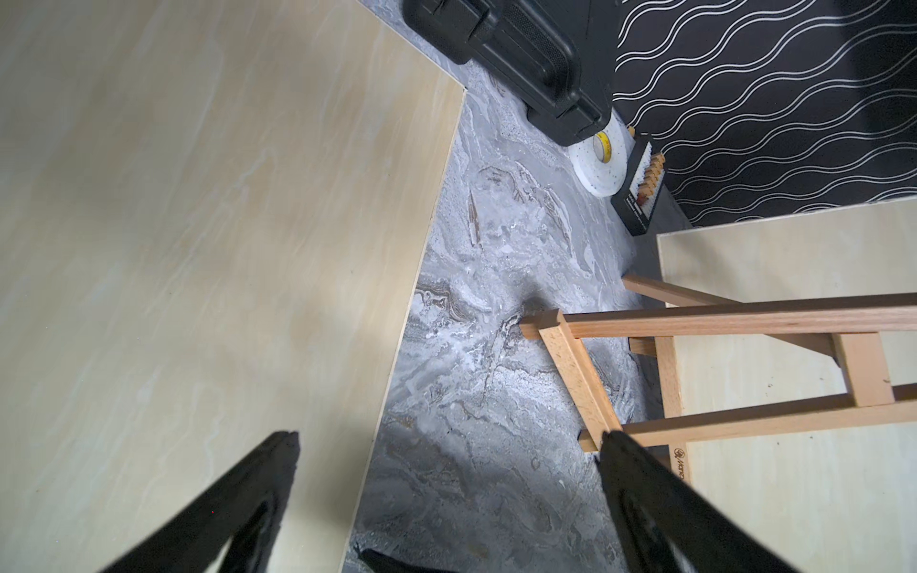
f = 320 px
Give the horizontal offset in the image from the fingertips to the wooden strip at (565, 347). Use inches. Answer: Approximately 4.0 inches right.
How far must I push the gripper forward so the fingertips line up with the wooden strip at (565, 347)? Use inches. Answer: Roughly 6.5 inches.
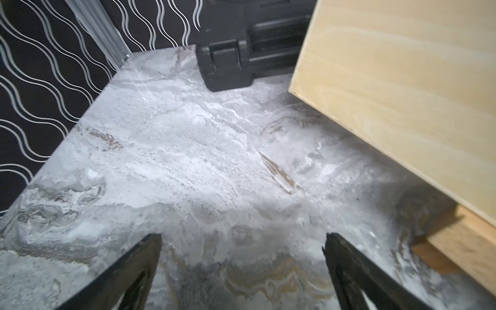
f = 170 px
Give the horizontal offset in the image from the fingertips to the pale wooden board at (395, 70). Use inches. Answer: Approximately 3.4 inches right.
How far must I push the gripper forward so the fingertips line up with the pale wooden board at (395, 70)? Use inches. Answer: Roughly 1.7 inches.
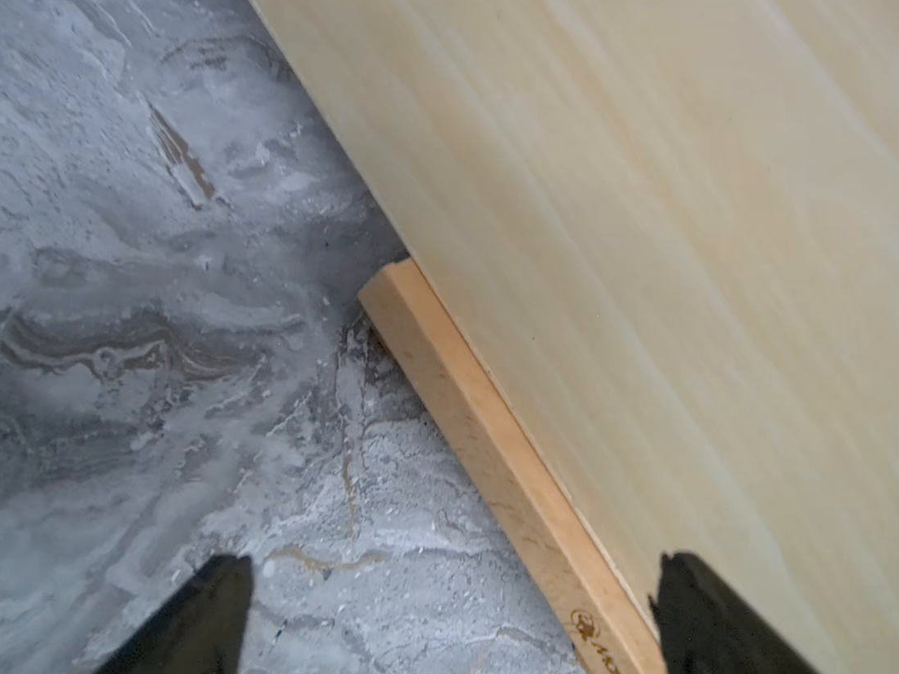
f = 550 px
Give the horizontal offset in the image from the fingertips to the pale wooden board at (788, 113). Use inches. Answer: Approximately 3.1 inches right.
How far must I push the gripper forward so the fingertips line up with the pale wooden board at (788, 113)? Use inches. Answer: Roughly 2.7 inches.
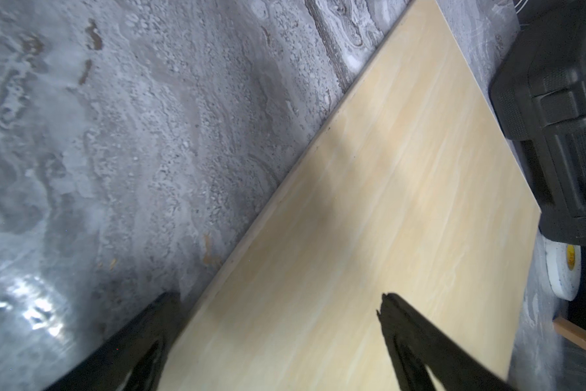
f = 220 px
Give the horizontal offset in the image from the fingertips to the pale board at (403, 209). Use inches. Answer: Approximately 3.4 inches right.
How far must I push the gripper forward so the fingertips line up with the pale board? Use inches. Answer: Roughly 2.6 inches.
